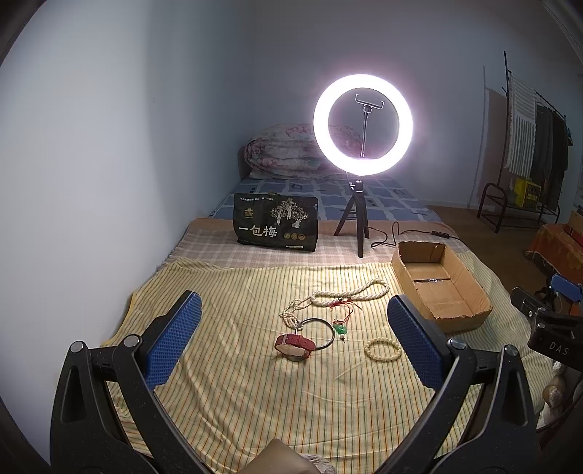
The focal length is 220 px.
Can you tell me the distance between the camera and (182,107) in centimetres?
58.5

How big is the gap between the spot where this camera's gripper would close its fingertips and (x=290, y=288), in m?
0.36

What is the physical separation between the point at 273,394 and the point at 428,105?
2183 mm

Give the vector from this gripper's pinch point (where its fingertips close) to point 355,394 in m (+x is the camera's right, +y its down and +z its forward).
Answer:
(0.096, 0.214, 0.133)

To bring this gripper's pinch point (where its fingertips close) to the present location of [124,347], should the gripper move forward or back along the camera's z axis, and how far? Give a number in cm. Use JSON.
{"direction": "back", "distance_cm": 7.4}

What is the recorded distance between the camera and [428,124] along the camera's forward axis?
1.57m

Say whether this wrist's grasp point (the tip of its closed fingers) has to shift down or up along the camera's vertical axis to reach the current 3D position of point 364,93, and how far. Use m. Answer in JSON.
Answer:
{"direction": "up", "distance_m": 0.364}

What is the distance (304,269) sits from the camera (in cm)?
54.0

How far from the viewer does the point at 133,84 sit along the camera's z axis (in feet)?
1.11

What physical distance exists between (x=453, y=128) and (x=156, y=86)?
224.6cm

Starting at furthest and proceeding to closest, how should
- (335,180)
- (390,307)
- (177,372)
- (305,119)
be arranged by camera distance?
1. (305,119)
2. (335,180)
3. (177,372)
4. (390,307)

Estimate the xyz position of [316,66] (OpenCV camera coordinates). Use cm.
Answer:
(19.6, -128.7, 142.9)

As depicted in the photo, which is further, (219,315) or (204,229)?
(204,229)

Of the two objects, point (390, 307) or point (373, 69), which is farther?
point (373, 69)

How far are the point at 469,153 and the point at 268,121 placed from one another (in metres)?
1.96

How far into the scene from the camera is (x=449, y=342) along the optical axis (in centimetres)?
6.1

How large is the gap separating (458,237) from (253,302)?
73.7cm

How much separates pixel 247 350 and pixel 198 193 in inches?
24.85

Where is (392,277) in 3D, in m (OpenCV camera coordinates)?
(0.246, 0.117, 0.505)

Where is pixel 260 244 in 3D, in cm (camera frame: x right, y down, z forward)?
(-8.8, 4.0, 63.3)

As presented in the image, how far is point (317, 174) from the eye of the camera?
1.33 metres

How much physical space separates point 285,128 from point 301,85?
0.61 m

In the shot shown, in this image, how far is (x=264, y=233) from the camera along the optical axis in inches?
24.43

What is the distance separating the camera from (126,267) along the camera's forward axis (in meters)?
0.40

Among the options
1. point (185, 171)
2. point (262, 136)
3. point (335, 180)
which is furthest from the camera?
point (335, 180)

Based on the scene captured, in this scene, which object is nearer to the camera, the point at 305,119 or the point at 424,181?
the point at 305,119

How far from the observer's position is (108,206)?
0.34m
